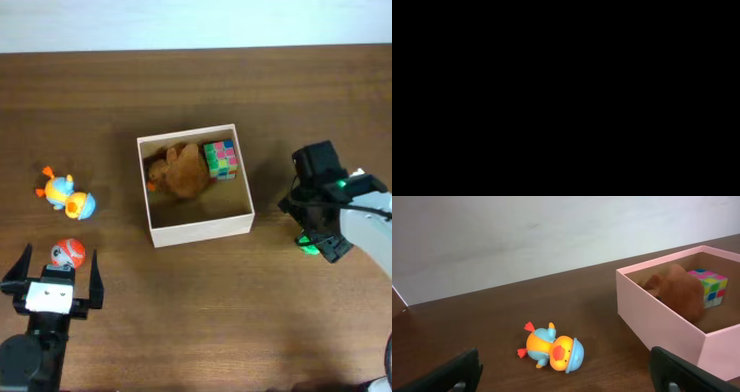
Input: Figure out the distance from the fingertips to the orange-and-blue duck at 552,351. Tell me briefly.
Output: 187 mm, roughly.
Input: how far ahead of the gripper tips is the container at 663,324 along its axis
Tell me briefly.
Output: Close to 122 mm.
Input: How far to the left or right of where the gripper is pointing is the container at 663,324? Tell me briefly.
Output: 130 mm right to line up with the container at 663,324.
